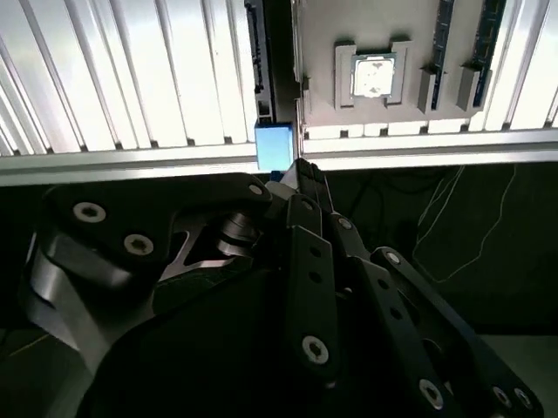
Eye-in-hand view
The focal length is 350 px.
> How far away does the point at (506, 224) sit from the point where this was shot? Say it as you would aloud.
one hundred forty-two centimetres
> How far away does the point at (297, 296) sit from the point where this was shot? Say it as you would aloud.
eight centimetres
> How far away does the point at (376, 304) sit from the point where this was shot? Say it as you would aloud.
nine centimetres
> How far away does the point at (523, 142) sit from the point where this was shot? Say it as you would aloud.
thirty-five centimetres
